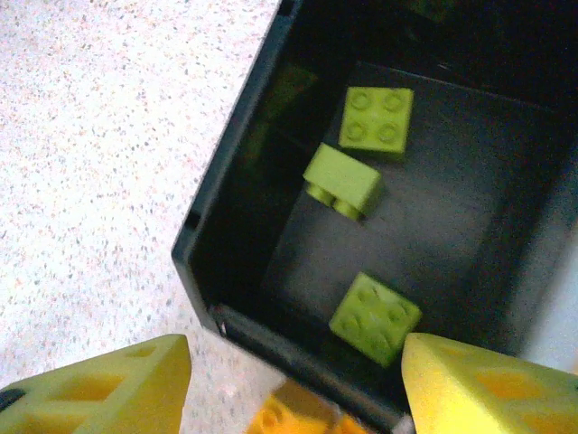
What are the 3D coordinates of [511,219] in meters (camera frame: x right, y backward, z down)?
(0.105, -0.167, -0.001)

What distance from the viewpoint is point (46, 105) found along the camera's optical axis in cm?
29.5

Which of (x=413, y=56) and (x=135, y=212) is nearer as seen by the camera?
(x=413, y=56)

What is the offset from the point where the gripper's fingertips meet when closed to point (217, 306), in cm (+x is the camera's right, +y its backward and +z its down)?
(-3.6, -7.4, 0.6)

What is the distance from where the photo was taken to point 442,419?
2.78 inches

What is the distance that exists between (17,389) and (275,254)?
0.484 feet

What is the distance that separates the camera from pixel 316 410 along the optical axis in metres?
0.18

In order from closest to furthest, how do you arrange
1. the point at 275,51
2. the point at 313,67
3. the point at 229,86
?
the point at 275,51, the point at 313,67, the point at 229,86

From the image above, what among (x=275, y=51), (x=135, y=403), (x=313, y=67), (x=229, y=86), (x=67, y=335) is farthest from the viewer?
(x=67, y=335)

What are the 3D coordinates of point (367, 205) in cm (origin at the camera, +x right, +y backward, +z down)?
(3.8, -17.5, -0.7)

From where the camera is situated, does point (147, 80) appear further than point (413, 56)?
Yes

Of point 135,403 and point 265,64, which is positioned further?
point 265,64

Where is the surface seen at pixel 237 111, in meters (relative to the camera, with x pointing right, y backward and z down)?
(-0.021, -0.138, -0.043)

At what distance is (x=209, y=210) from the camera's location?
0.14 m

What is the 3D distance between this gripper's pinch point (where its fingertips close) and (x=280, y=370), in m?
0.08

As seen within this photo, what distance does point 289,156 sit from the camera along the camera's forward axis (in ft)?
0.58

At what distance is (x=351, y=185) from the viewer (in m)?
0.17

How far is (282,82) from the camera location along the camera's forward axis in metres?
0.14

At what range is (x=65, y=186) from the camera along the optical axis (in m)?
0.28

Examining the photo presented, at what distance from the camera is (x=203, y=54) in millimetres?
245

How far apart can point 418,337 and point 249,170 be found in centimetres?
9.5

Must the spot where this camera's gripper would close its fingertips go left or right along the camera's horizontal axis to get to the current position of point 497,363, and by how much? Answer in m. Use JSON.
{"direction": "right", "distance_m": 0.041}

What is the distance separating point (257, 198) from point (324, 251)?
0.05 metres

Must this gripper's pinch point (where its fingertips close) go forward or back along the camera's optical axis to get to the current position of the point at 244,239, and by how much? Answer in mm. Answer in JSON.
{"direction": "forward", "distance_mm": 77}

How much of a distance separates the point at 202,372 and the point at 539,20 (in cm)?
23.4

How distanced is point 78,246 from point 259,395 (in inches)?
6.87
